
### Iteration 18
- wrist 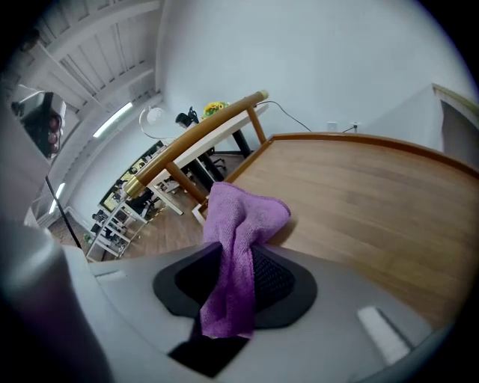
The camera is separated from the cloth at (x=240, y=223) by 10.9 centimeters.
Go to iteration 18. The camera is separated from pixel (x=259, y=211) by 11.4 centimeters.

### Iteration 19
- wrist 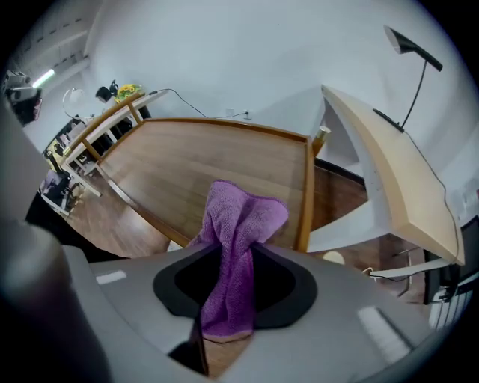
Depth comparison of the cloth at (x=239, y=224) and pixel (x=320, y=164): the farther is pixel (x=320, y=164).
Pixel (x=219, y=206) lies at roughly 11.1 centimeters from the camera.
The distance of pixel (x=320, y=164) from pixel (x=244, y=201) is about 119.1 centimeters.

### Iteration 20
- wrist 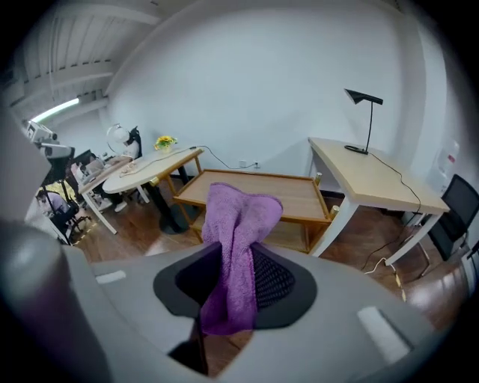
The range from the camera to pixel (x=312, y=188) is 44.4 centimeters.
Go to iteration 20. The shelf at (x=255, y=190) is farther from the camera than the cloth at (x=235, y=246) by 37.9 centimeters.
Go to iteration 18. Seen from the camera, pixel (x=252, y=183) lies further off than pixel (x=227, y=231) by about 10.9 centimeters.
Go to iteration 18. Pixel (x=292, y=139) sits 24.4 centimeters from the camera.
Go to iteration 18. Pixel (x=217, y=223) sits 10.8 centimeters from the camera.
